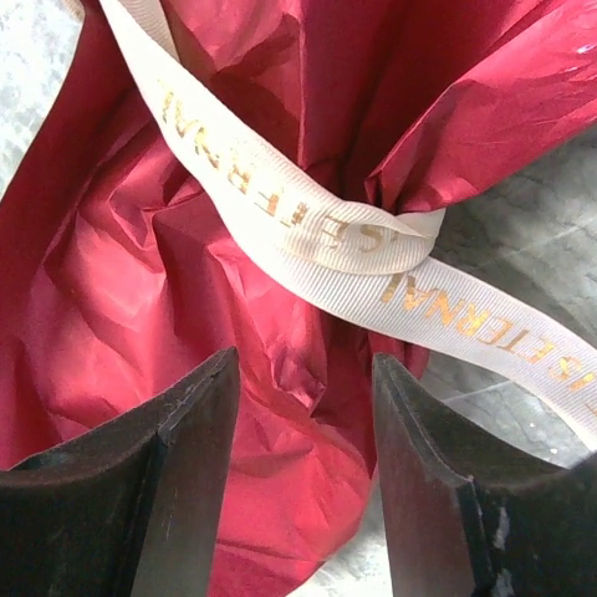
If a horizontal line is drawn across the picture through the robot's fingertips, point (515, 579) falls below it.
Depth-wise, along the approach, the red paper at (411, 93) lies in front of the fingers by 0.031 meters.
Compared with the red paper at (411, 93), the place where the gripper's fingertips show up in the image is lower.
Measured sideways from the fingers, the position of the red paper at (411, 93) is 0.025 meters to the right.
